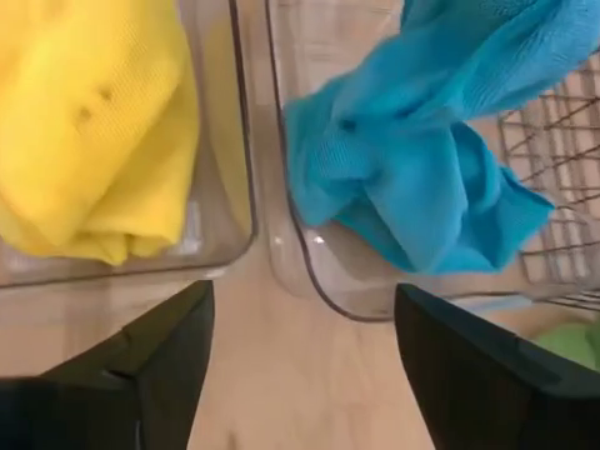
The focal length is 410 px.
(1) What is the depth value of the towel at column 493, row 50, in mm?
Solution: 157
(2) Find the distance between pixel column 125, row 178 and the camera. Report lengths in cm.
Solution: 20.3
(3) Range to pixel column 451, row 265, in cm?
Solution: 24.1
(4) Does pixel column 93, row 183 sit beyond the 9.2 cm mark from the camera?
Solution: Yep
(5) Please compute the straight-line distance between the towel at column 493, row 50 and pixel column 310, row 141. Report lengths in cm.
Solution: 10.4
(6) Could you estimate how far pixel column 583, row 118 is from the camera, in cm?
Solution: 37.9
